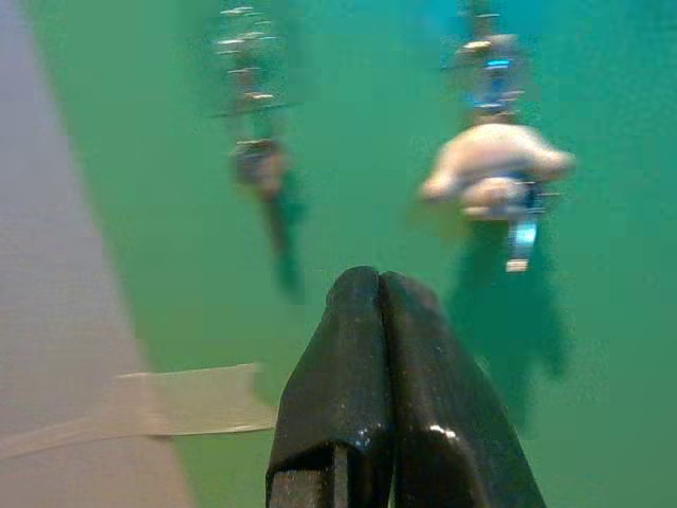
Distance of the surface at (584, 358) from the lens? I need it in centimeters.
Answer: ~22.1 cm.
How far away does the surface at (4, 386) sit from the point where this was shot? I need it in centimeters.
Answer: ~24.6 cm.
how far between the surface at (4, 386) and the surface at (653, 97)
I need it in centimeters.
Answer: ~35.7 cm.
